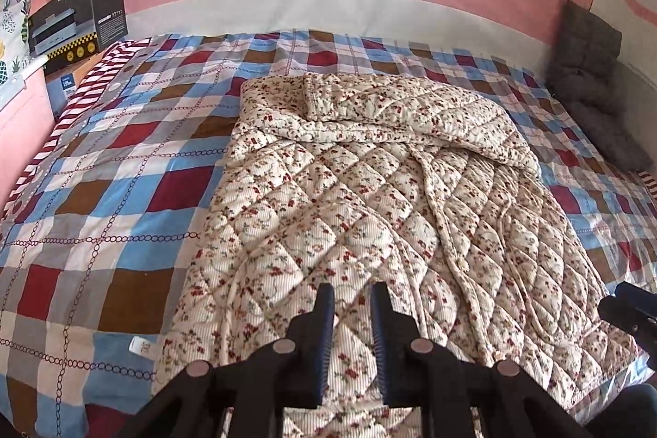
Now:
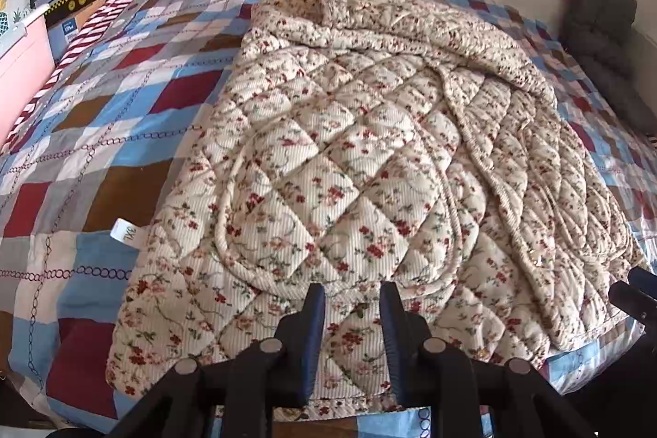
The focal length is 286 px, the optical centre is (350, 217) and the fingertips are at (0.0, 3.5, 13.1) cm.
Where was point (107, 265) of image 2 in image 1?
[126, 365]
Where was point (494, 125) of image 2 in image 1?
[474, 219]
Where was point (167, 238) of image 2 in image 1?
[180, 360]
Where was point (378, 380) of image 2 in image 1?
out of view
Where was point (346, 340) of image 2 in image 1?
out of view
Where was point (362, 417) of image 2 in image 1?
out of view
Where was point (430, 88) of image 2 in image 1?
[411, 186]
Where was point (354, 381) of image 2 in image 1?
out of view
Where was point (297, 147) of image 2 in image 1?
[284, 276]
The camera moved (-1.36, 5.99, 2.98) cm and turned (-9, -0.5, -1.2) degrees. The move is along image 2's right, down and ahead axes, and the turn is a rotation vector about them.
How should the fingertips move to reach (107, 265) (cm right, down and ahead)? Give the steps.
Same point in image 1: (126, 365)
Lens distortion: too large to triangulate
Depth by eye ≈ 15.1 cm
Right of the camera ≈ -17.9 cm
Down from the camera ≈ 3.5 cm
Offset = (right, down, depth) - fingertips = (-17.9, 3.5, 15.1) - (0.0, 3.5, 13.1) = (-17.9, 0.0, 2.0) cm
Between the fingers? no
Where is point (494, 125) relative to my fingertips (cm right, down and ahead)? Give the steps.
Same point in image 1: (474, 219)
Lens distortion: too large to triangulate
Depth by eye ≈ 27.7 cm
Right of the camera ≈ 16.1 cm
Down from the camera ≈ -10.3 cm
Offset = (right, down, depth) - fingertips = (16.1, -10.3, 27.7) - (0.0, 3.5, 13.1) = (16.1, -13.8, 14.6) cm
Between the fingers? no
